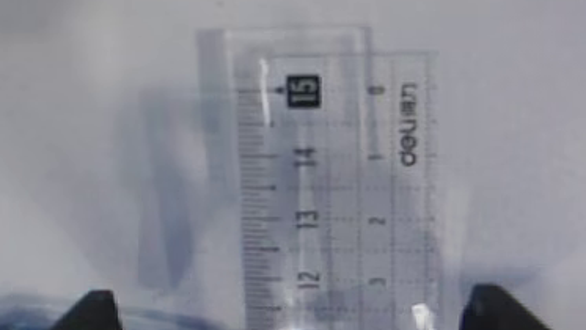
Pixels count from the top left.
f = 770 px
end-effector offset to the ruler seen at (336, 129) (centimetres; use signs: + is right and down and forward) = [0.8, -2.8, 0.7]
